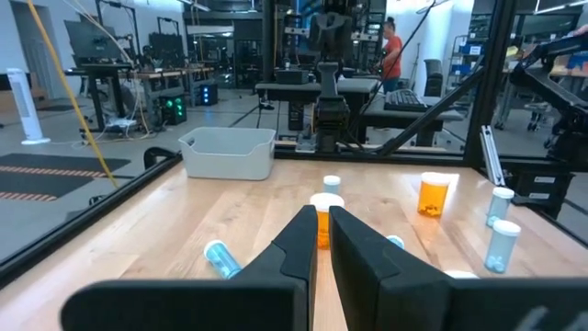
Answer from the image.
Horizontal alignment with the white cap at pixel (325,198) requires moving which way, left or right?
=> Right, judging by the image.
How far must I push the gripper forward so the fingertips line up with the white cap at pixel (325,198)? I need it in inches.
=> 10.6 in along the approach axis.
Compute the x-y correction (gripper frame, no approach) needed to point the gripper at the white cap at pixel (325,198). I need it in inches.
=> It's 1.1 in right and 4.7 in down.
